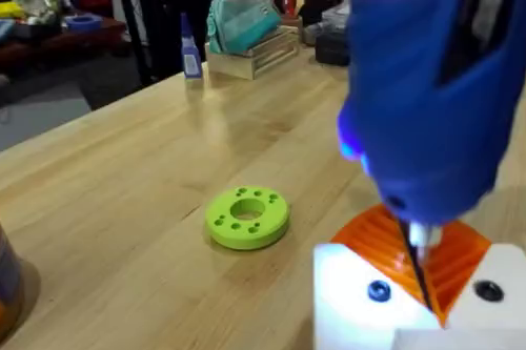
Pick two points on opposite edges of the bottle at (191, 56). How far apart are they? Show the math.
Real size ≈ 10.0 cm
Endpoints: (188, 23), (193, 78)
Apparent size = √((193 - 188)² + (78 - 23)²) = 55 px
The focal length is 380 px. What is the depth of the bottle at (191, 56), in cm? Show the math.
Depth = focal length × real size / apparent size = 380 × 10.0 / 55 = 69.1 cm
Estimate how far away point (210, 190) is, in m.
0.475
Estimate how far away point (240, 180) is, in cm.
49.2
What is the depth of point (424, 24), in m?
0.081
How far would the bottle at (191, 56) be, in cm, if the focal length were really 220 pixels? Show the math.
Depth = focal length × real size / apparent size = 220 × 10.0 / 55 = 40.0 cm
